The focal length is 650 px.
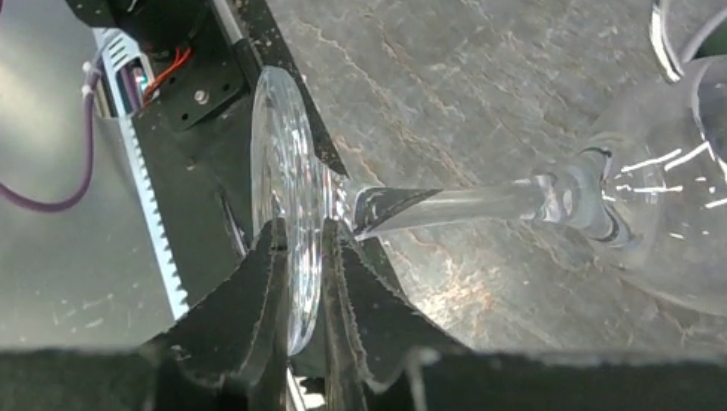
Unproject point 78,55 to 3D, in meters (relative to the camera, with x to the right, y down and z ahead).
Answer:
(-0.266, -0.139, 0.571)

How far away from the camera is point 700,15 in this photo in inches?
14.27

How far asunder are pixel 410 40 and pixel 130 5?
0.639 ft

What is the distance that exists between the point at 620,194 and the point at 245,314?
12.3cm

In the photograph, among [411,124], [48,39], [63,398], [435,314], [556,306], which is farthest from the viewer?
[48,39]

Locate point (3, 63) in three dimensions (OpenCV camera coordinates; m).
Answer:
(-0.366, -0.144, 0.616)

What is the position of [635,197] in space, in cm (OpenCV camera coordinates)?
(7.1, -0.3, 17.5)

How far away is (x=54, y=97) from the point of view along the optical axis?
22.24 inches

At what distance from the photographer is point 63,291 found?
0.48m

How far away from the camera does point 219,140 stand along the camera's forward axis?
18.39 inches

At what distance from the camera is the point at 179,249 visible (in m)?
0.45

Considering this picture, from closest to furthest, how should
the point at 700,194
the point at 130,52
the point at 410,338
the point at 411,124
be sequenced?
the point at 410,338, the point at 700,194, the point at 411,124, the point at 130,52

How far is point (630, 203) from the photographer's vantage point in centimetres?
17.5

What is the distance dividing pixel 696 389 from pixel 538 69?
0.38 meters

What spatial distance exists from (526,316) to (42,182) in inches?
16.20

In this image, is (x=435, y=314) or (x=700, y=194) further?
(x=435, y=314)

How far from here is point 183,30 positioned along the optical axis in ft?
1.60

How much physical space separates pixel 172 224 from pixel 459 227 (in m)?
0.21

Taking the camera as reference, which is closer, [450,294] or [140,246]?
[450,294]

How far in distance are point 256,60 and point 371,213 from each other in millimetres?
350

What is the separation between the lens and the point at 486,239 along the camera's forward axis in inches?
14.69

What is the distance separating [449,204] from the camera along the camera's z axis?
173 mm

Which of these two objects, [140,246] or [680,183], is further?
[140,246]
